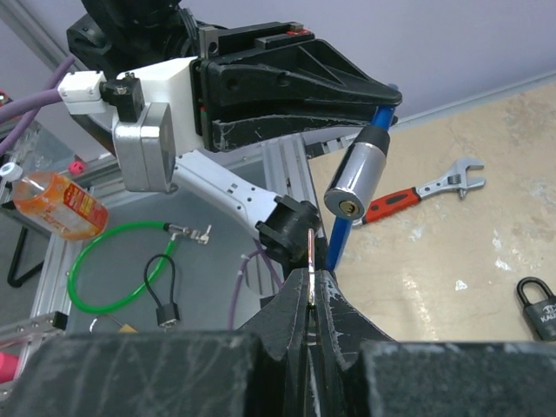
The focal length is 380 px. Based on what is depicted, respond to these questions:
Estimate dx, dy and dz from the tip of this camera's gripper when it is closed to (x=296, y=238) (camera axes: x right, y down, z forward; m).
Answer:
(0.013, 0.013, 0.371)

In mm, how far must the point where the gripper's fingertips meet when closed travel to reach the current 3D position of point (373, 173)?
85

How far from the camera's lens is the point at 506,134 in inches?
25.37

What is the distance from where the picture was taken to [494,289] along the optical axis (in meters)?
0.514

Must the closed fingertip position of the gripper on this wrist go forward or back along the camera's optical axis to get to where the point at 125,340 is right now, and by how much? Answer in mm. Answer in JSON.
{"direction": "back", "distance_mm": 113}

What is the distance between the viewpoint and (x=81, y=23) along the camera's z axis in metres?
0.324

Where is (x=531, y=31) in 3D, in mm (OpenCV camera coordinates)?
(477, -334, 663)

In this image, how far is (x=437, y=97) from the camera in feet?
2.516

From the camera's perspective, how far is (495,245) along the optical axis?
0.547m

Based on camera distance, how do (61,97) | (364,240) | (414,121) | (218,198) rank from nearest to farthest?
(61,97)
(218,198)
(364,240)
(414,121)

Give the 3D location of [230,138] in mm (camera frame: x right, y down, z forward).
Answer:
(-29, -44, 245)

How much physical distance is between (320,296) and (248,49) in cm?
20.0

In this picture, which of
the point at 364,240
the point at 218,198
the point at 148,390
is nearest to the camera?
the point at 148,390

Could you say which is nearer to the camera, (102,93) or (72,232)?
(102,93)

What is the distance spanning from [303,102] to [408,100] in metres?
0.596

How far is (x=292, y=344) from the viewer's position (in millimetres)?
72

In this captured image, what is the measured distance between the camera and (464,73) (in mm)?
723

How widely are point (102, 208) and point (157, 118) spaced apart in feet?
2.297

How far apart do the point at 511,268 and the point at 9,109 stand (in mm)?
591

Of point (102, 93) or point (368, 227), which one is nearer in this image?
point (102, 93)

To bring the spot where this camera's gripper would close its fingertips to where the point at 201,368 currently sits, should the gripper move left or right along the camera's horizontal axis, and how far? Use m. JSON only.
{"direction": "left", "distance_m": 0.020}

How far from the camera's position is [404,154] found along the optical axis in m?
0.698

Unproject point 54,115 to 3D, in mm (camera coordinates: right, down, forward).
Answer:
(-520, -216, 939)

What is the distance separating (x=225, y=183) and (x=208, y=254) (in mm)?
211

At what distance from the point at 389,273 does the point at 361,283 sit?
0.047 meters

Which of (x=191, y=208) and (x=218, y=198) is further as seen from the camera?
(x=191, y=208)

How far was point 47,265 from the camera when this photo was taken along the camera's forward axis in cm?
84.0
